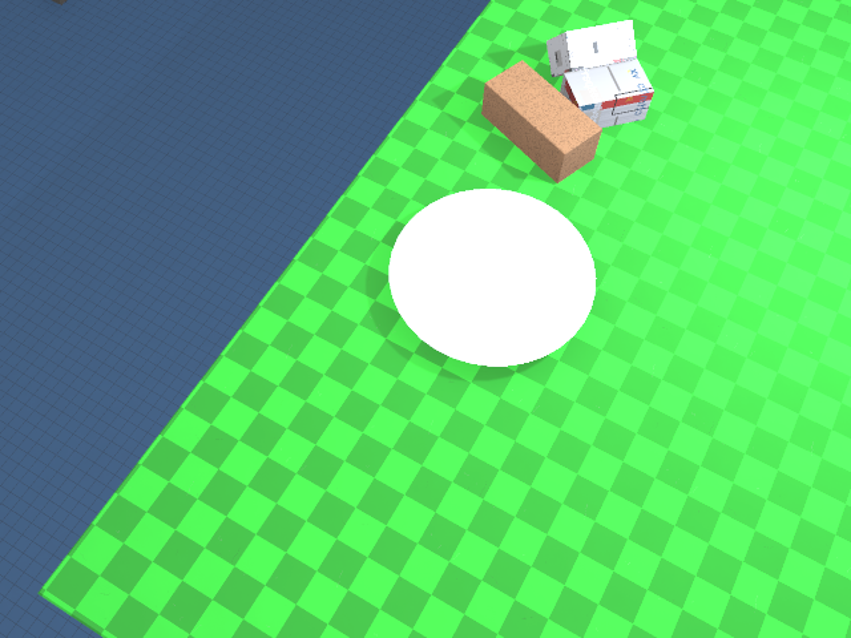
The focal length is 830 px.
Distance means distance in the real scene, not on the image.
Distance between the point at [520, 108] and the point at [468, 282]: 21.9 cm
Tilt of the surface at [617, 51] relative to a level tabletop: 39°
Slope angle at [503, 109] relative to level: 89°
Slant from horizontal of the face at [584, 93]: 0°
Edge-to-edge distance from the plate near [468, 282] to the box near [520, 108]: 4.6 cm
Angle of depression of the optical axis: 62°
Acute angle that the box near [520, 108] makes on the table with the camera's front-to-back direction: 41°
